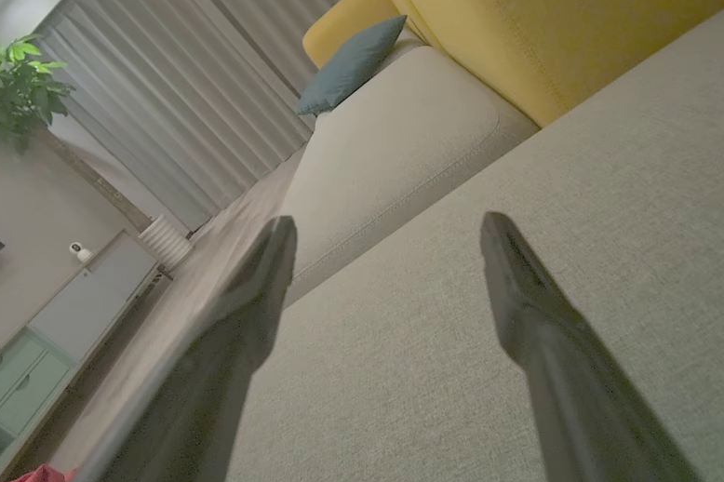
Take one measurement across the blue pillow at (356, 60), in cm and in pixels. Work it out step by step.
Actual span ≈ 54.7 cm
Edge pixels: (303, 114), (401, 16)
Span in the image = √((401 - 303)² + (114 - 16)²) = 139 px
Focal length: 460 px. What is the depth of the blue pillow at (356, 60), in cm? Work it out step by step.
Depth = focal length · actual span / span in the image = 460 · 54.7 / 139 = 181.0 cm
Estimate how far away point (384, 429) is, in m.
0.28
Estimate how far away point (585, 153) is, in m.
0.37
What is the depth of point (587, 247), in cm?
28.2
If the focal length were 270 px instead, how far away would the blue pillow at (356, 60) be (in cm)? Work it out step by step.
Depth = focal length · actual span / span in the image = 270 · 54.7 / 139 = 106.3 cm
